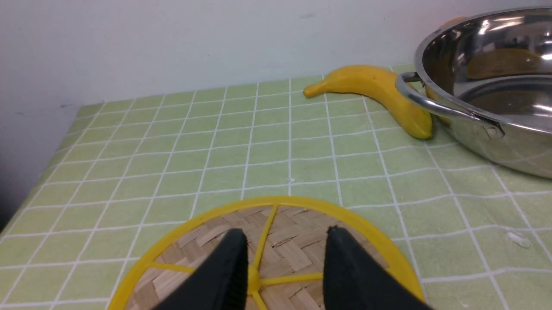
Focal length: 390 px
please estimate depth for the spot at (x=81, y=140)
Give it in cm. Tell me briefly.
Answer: Measured from the camera, the spot at (x=81, y=140) is 51.3 centimetres away.
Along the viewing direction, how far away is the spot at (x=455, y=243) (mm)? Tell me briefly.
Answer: The spot at (x=455, y=243) is at a depth of 302 millimetres.
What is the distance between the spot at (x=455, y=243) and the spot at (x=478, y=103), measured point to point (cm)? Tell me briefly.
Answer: The distance from the spot at (x=455, y=243) to the spot at (x=478, y=103) is 21.2 centimetres.
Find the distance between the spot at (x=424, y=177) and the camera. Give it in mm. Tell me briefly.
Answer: In this image, the depth of the spot at (x=424, y=177) is roughly 364 millimetres.
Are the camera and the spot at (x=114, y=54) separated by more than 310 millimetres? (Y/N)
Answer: Y
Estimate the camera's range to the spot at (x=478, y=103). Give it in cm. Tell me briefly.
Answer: In camera coordinates, the spot at (x=478, y=103) has a depth of 44.3 centimetres.
